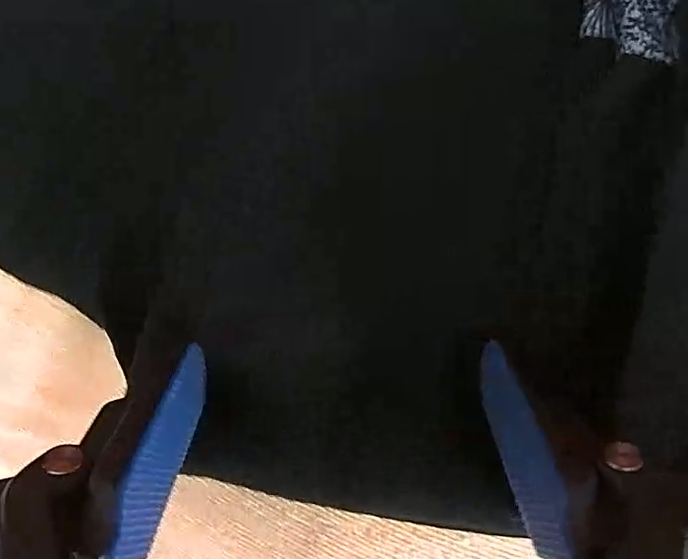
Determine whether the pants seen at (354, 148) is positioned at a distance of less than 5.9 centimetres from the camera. No
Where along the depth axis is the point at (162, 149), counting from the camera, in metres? 0.139 metres
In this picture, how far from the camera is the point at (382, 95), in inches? 5.0 inches
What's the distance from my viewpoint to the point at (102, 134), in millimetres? 142 millimetres
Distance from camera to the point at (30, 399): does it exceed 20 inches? No
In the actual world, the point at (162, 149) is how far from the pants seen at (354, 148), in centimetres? 5.2 centimetres
